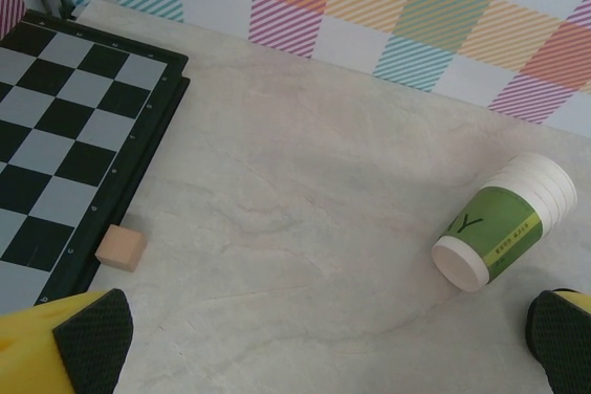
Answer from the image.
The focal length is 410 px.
**Which way should the gripper move sideways to bump into the small wooden block at pixel (122,246), left or right, from the camera's view?**
left

**Swiping the small wooden block at pixel (122,246) toward the gripper: right or left, from the camera's view?**
right

